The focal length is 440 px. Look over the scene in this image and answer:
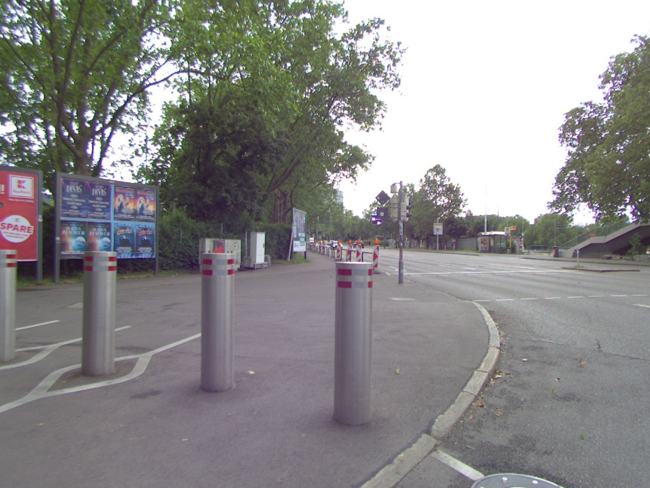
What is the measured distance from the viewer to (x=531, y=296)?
11.7 meters

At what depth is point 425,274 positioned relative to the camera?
19.7 metres

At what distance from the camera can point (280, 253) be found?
2825 cm

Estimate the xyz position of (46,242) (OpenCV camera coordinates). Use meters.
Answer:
(-9.56, -0.03, 15.33)

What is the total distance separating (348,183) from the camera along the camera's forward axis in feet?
154

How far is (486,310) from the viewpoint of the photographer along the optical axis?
8520 mm

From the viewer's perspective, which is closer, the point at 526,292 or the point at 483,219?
the point at 526,292

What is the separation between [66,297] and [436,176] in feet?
236

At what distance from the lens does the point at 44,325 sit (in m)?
7.29

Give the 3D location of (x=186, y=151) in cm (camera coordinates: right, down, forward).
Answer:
(-694, -447, 2214)

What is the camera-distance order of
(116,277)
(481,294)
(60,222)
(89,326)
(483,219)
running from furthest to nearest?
(483,219), (116,277), (60,222), (481,294), (89,326)

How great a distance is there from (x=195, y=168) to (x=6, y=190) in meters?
9.84

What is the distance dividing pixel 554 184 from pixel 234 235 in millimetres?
37067

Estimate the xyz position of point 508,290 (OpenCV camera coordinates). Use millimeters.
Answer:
(5624, 1357, 13323)

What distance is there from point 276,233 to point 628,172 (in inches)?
1035

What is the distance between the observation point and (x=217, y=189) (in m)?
22.9

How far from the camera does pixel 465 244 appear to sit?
69.0 m

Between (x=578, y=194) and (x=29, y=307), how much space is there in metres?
50.7

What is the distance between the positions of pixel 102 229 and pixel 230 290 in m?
6.53

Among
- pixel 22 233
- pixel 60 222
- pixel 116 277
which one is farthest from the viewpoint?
pixel 116 277

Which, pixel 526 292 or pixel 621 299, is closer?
pixel 621 299

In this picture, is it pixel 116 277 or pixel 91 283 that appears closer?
pixel 91 283

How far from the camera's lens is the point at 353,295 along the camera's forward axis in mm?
11333
